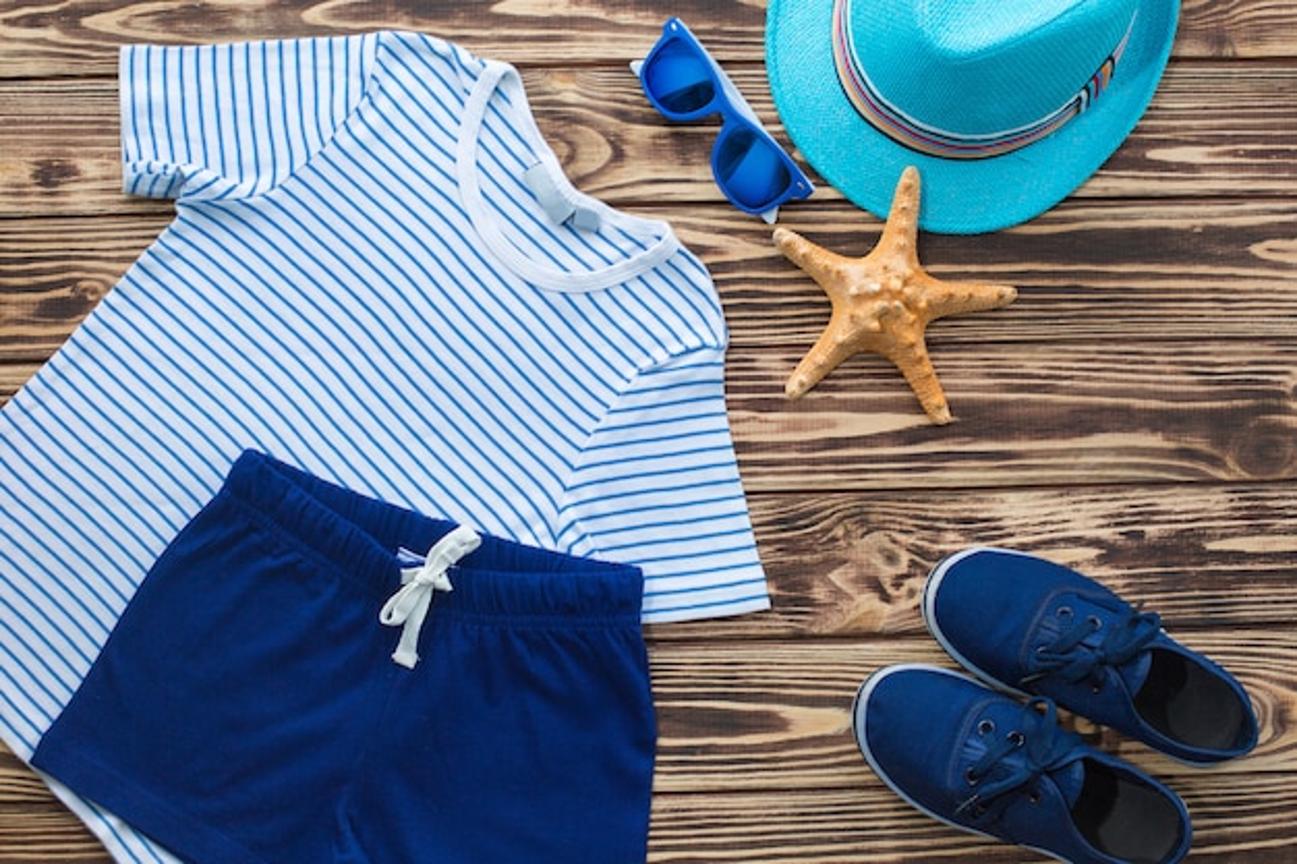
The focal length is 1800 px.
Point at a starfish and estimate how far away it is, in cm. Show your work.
Position in the image: (885, 303)
Edge pixels: (902, 175), (933, 421)
Size in the image = √((933 − 902)² + (421 − 175)²) = 248 px
Real size ≈ 12.5 cm
Distance = focal length × real size ÷ size in the image = 1800 × 12.5 ÷ 248 = 90.7 cm
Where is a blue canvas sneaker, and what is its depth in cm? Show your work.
Position in the image: (1084, 651)
Edge pixels: (931, 577), (1254, 738)
Size in the image = √((1254 − 931)² + (738 − 577)²) = 361 px
Real size ≈ 18.3 cm
Distance = focal length × real size ÷ size in the image = 1800 × 18.3 ÷ 361 = 91.2 cm
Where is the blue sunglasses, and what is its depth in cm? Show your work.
Position in the image: (740, 125)
Edge pixels: (657, 40), (784, 202)
Size in the image = √((784 − 657)² + (202 − 40)²) = 206 px
Real size ≈ 10.5 cm
Distance = focal length × real size ÷ size in the image = 1800 × 10.5 ÷ 206 = 91.7 cm
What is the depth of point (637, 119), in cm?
93.7
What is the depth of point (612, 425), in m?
0.90
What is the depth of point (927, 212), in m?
0.92
